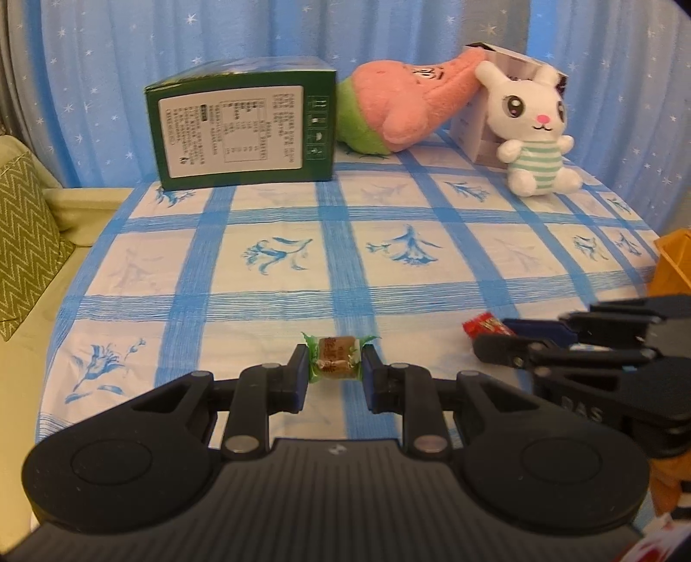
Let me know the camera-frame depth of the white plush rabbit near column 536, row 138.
Its depth is about 325 mm.
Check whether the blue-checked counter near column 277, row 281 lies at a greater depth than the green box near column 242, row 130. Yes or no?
No
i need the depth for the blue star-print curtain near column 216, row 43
It's about 523 mm away.
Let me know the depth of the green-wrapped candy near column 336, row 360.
It's 143 mm away.
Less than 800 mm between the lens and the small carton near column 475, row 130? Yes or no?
Yes
